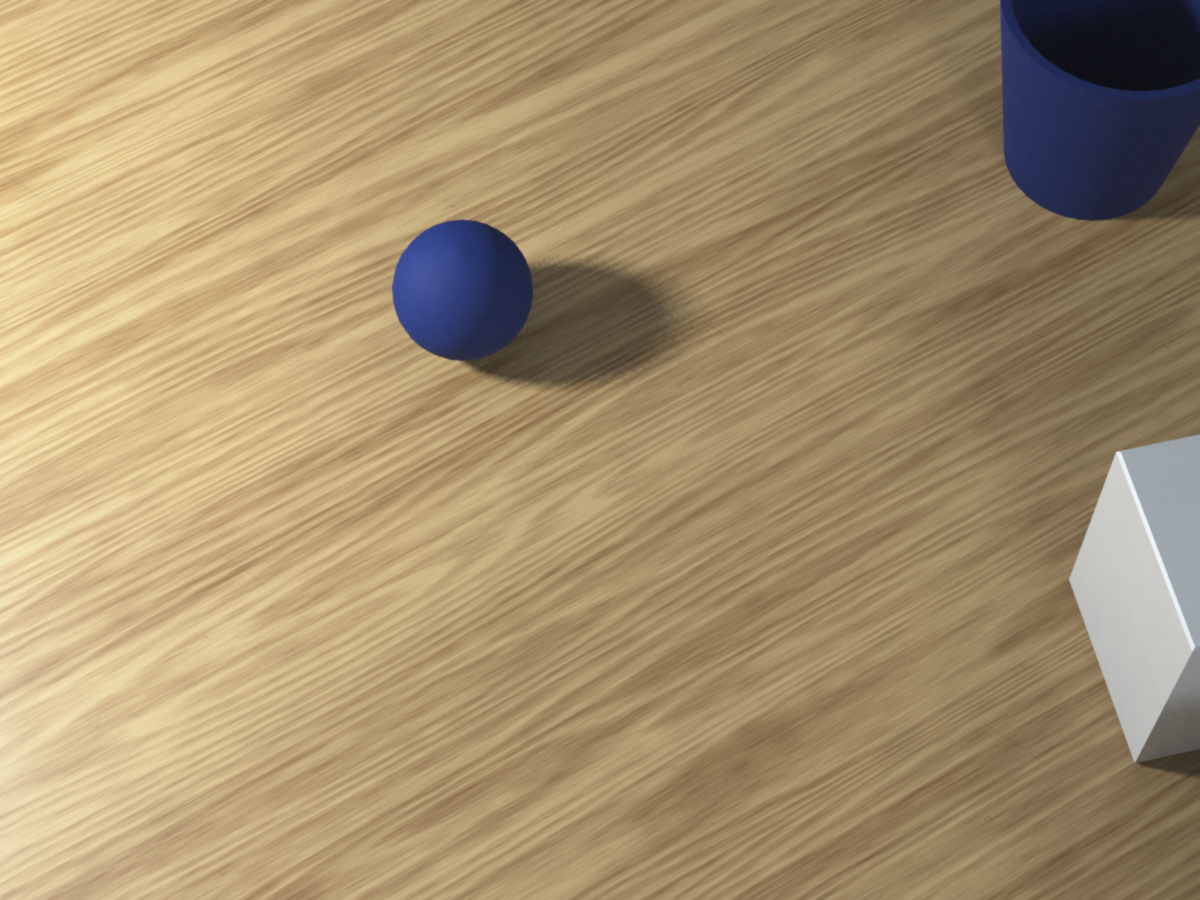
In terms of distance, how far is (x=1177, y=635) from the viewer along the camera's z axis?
55.8 centimetres

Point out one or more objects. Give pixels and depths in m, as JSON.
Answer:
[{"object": "ball", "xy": [462, 290], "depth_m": 0.652}]

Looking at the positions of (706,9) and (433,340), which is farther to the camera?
(706,9)

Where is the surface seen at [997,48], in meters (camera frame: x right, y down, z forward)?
(0.133, -0.134, 0.740)

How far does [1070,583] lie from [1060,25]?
0.600 feet

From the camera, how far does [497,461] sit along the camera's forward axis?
66.9cm

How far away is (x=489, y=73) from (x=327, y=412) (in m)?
0.138

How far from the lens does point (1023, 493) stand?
659mm

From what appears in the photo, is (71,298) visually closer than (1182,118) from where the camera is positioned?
No

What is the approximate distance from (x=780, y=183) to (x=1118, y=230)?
4.26 inches

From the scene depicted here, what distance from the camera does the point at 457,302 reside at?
653 millimetres

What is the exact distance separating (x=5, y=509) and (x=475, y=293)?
15.6cm

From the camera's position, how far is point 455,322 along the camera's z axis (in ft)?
2.150

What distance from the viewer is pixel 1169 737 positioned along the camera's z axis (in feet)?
1.981

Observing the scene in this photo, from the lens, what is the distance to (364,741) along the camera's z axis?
0.627 metres

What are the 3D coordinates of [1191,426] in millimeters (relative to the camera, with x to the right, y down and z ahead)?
(179, -7, 669)

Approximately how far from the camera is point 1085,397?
675 mm

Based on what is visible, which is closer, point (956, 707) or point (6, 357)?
point (956, 707)
